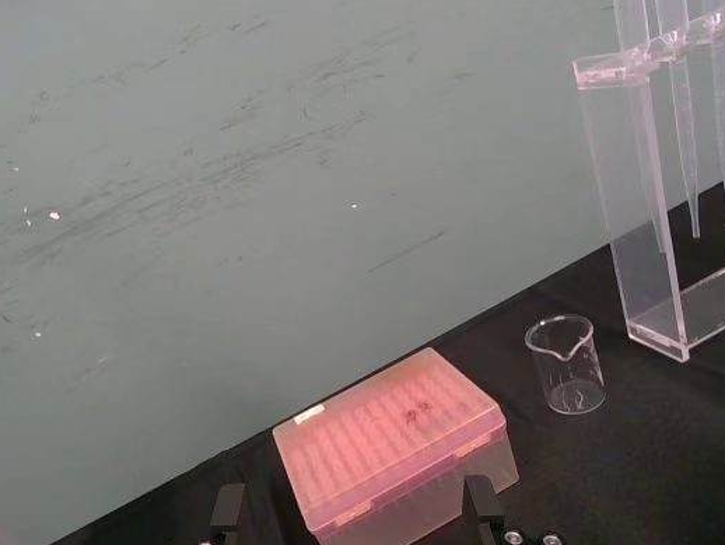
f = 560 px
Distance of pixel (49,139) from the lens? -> 0.542 m, roughly.
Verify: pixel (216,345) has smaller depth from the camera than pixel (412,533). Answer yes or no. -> No.
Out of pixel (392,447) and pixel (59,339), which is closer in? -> That's pixel (392,447).
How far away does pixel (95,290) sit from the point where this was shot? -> It's 0.594 m away.
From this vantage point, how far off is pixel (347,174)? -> The depth is 0.660 m.
